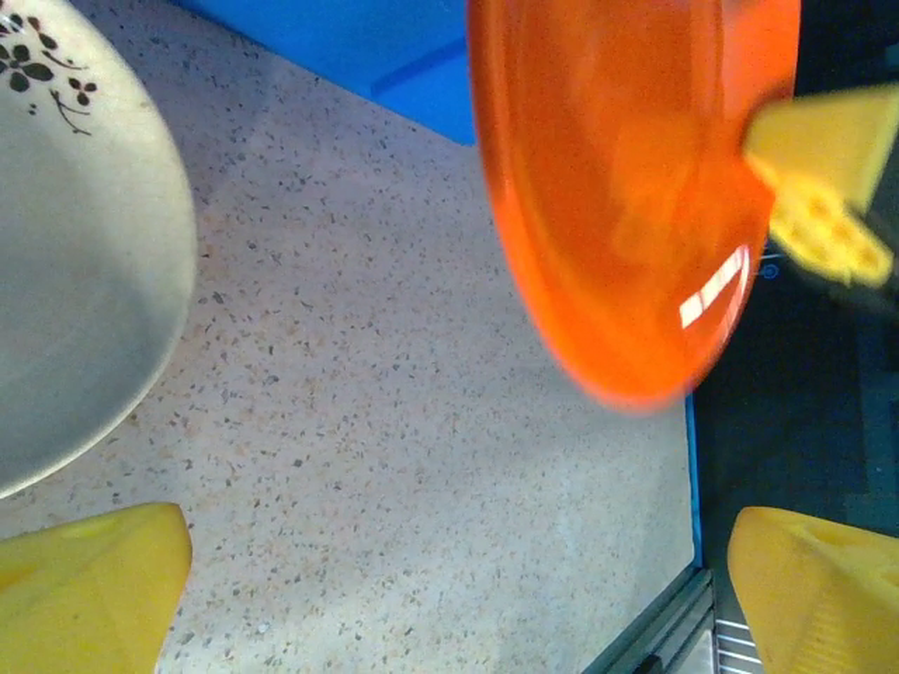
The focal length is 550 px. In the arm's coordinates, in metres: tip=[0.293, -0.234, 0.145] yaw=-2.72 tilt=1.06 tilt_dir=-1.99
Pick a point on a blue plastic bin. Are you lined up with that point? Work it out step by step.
Blue plastic bin: at (395, 52)
Where the gripper would land if lowered straight down: (124, 479)
Gap right in the picture ≈ 0.069 m
Gap up in the picture ≈ 0.169 m
Picture right, in the arm's axes = (cos(yaw), sin(yaw)) = (cos(-2.72), sin(-2.72)) = (-0.912, -0.409)
Picture up, in the arm's axes = (-sin(yaw), cos(yaw)) = (0.409, -0.912)
Move = gap right × picture right + gap up × picture up = 0.069 × (-0.912, -0.409) + 0.169 × (0.409, -0.912) = (0.006, -0.182) m
Goal = tip + move = (0.293, -0.234) + (0.006, -0.182) = (0.299, -0.416) m
Length of the move = √(0.006² + (-0.182)²) = 0.182 m
Lined up (within 0.02 m)? 0.182 ≥ 0.02, so no
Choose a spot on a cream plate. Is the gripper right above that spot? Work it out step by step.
Cream plate: at (99, 230)
Where the gripper would land if lowered straight down: (124, 479)
Gap right in the picture ≈ -0.016 m
Gap up in the picture ≈ 0.079 m
Picture right, in the arm's axes = (cos(yaw), sin(yaw)) = (cos(-2.72), sin(-2.72)) = (-0.912, -0.409)
Picture up, in the arm's axes = (-sin(yaw), cos(yaw)) = (0.409, -0.912)
Move = gap right × picture right + gap up × picture up = -0.016 × (-0.912, -0.409) + 0.079 × (0.409, -0.912) = (0.047, -0.066) m
Goal = tip + move = (0.293, -0.234) + (0.047, -0.066) = (0.340, -0.300) m
Length of the move = √(0.047² + (-0.066)²) = 0.081 m
Lined up (within 0.02 m)? 0.081 ≥ 0.02, so no
